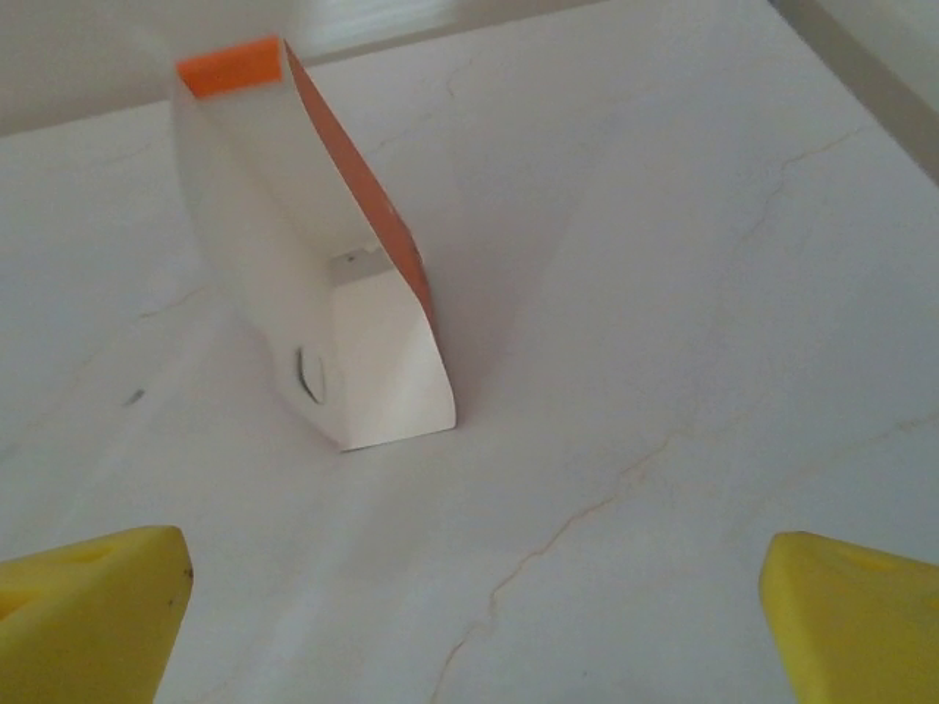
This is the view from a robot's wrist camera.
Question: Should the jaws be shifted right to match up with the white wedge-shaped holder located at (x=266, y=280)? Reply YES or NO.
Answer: NO

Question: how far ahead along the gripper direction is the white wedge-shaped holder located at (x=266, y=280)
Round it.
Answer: 17 centimeters

